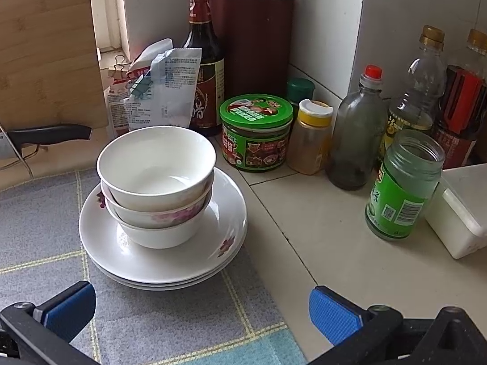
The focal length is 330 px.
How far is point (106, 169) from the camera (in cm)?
30.5
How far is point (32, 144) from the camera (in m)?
0.437
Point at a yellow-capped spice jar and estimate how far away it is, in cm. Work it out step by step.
Position in the image: (313, 135)
Edges: (291, 133), (329, 142)
Apparent size = √((329 - 291)² + (142 - 133)²) = 39 px
Real size ≈ 5.4 cm
Depth = focal length × real size / apparent size = 330 × 5.4 / 39 = 45.7 cm
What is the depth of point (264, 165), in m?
0.458
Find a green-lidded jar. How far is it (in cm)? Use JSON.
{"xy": [255, 131], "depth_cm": 41.8}
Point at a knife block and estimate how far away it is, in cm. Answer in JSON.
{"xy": [250, 32], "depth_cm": 44.3}
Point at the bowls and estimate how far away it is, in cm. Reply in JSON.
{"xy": [157, 184], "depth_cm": 33.8}
